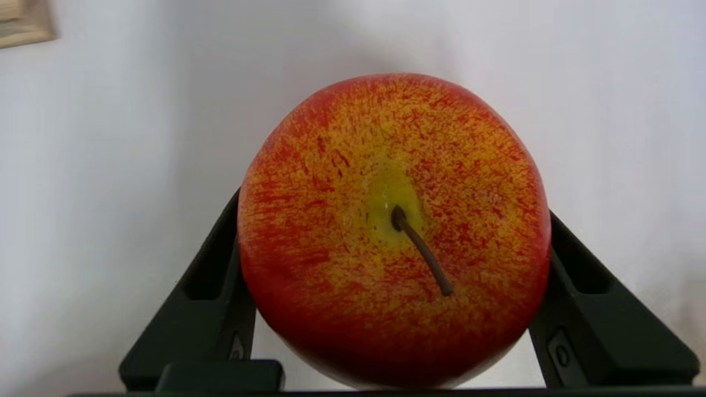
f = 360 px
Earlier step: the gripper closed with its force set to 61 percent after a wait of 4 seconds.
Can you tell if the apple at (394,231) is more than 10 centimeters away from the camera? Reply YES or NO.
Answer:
NO
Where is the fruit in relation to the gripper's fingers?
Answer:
The apple is between the two black gripper fingers.
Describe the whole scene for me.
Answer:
A red and yellow apple with a short brown stem sits between the two black fingers of a gripper. Behind it is a plain whitish surface. The corner of a light brown, wood-like object shows at the top left.
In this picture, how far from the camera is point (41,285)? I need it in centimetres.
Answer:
Around 13.1 centimeters.
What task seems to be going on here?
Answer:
The gripper seems to be picking up or holding a piece of fruit.
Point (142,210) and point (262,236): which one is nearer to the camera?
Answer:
Point (262,236), by the look of it.
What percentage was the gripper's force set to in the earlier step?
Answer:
61 percent
